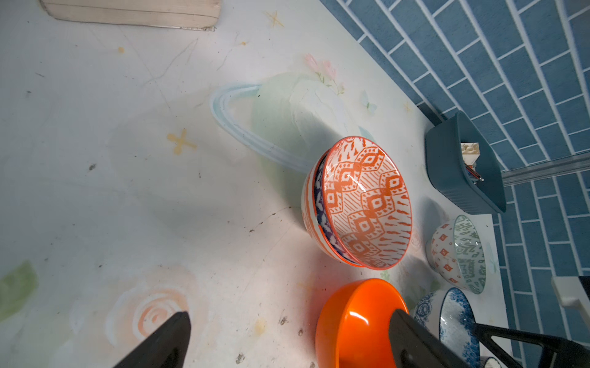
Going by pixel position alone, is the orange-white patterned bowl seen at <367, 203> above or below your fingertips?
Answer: In the photo, the orange-white patterned bowl seen at <367, 203> is above the fingertips.
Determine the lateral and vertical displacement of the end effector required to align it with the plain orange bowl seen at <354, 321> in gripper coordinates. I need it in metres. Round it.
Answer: Move the gripper 0.08 m right and 0.14 m down.
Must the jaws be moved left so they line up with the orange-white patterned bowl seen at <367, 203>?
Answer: nope
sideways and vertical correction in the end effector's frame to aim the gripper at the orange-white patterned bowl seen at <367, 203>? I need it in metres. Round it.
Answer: Shift 0.09 m right and 0.03 m down.
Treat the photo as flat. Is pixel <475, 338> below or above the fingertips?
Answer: Pixel <475, 338> appears below the fingertips in the photo.
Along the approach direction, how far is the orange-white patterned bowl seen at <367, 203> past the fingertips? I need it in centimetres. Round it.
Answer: 15 cm or so.
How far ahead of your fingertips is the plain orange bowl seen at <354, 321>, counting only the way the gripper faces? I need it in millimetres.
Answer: 88 mm from the fingertips.
